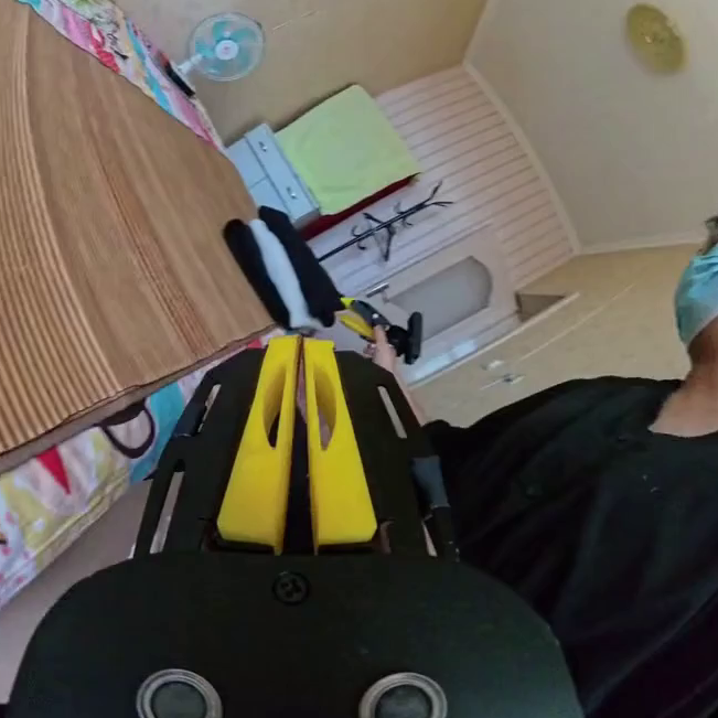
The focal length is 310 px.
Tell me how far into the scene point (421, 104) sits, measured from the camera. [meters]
Depth: 2.384 m.

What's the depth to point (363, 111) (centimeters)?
Approximately 209.8 cm.

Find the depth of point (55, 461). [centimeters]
Looks like 14.8 cm.

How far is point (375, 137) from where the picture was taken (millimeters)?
Maybe 2155 mm.

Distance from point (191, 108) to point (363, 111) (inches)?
Around 66.3 in.

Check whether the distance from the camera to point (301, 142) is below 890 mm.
No

